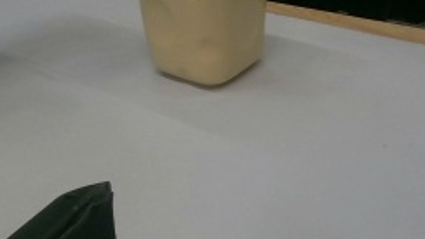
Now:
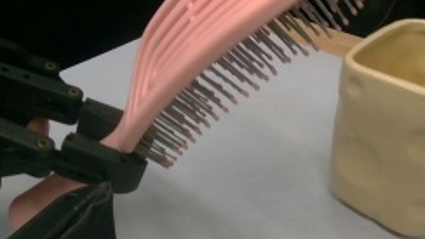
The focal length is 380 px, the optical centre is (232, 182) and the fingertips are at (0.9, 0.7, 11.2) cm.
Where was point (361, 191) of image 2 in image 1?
[168, 51]
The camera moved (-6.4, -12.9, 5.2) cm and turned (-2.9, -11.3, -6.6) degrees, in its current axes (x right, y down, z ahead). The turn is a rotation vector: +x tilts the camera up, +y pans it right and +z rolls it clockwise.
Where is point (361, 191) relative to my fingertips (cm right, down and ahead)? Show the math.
In image 1: (168, 51)
Lens distortion: small
With the camera's turn undone = (168, 51) rotated by (2.9, 11.3, 6.6) degrees = (260, 28)
Disparity in y = 28 - 191 = -163 px
Pixels from centre = 28 - 182 = -154 px
Depth = (focal length · move down - pixels from centre · move ahead) / disparity = (380 · (-12.9) - (-154) · 5.2) / (-163) = (-4902 - (-800.8)) / (-163) = -4101.2 / (-163) = 25.2 cm
Right of the camera = (x - centre x) · depth / focal length = (361 - 232) · 25.2 / 380 = 8.6 cm
Down from the camera = (y - centre y) · depth / focal length = (191 - 182) · 25.2 / 380 = 0.6 cm
Offset = (right, down, depth) - fingertips = (8.6, 0.6, 25.2) - (0.9, 0.7, 11.2) = (7.7, -0.1, 14.0) cm
Would the fingertips close on that exact spot? no
